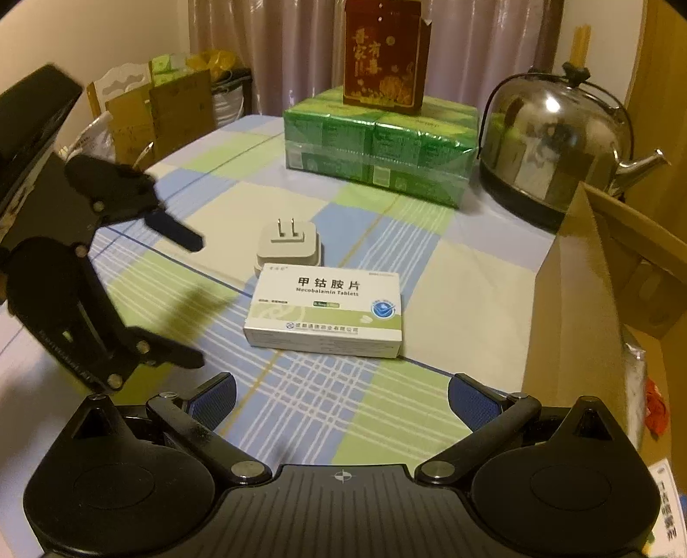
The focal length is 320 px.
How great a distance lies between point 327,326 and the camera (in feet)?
0.78

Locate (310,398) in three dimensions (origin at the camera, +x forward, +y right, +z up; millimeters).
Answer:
(220, -24, -85)

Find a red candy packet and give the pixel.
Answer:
(655, 410)

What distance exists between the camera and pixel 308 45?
46.84 inches

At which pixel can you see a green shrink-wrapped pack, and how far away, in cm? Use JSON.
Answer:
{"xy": [382, 145], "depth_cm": 38.9}

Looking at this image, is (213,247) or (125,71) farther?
(125,71)

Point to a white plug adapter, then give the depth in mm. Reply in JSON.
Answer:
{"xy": [287, 245], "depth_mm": 298}

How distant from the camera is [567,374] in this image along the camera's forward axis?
148mm

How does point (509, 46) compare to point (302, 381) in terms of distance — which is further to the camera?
point (509, 46)

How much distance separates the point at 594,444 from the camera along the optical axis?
0.170 ft

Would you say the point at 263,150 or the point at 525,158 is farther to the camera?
the point at 263,150

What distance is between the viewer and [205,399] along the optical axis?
94 mm

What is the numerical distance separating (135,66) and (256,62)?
60.3 cm

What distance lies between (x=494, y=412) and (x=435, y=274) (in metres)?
0.24

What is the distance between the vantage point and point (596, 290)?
0.14 metres

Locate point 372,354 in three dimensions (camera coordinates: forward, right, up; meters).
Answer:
(0.244, 0.023, -0.058)

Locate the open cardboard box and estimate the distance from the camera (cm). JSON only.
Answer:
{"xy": [574, 310], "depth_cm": 17.2}

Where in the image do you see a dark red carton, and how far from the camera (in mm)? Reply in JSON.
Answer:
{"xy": [383, 54], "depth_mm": 353}

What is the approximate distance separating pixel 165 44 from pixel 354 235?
1.93m

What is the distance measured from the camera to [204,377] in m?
0.22

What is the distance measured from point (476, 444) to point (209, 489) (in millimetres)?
57

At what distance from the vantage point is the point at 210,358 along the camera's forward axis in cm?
23.7

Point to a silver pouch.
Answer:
[633,379]
